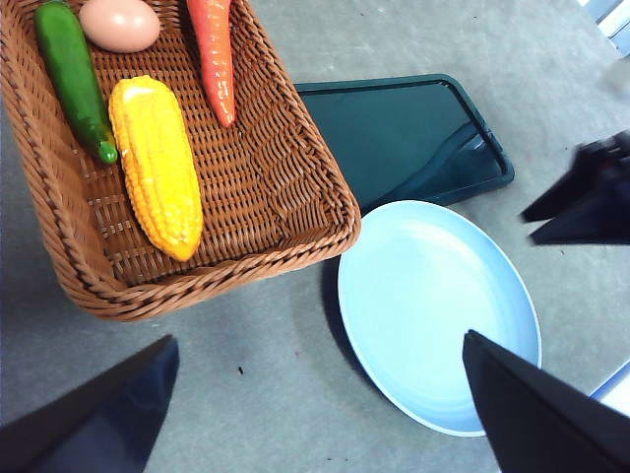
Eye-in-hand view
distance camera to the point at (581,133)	66.0 centimetres.
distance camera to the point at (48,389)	26.4 centimetres.
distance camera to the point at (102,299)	24.2 centimetres.
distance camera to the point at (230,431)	29.1 centimetres.
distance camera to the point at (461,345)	39.4 centimetres.
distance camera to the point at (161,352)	11.0 centimetres.
